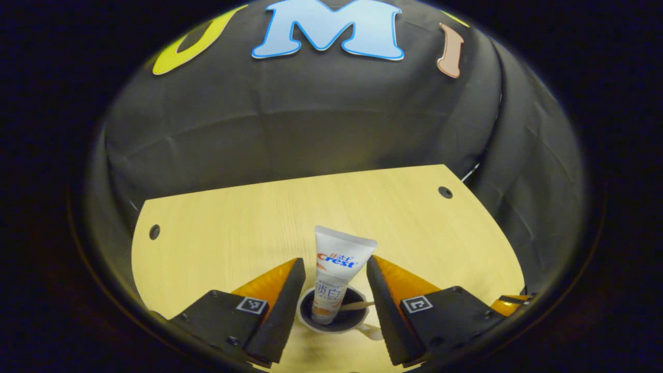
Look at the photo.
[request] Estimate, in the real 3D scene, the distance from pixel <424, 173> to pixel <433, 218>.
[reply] 18.8 centimetres.
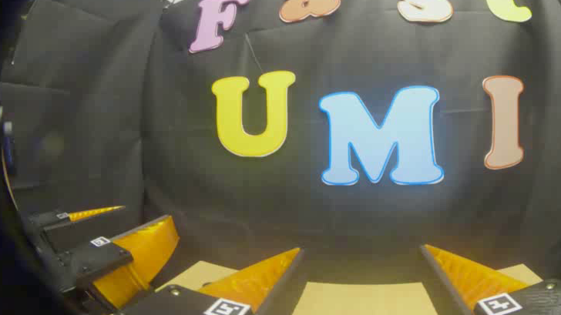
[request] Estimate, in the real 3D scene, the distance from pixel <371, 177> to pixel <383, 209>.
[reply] 11.3 centimetres.
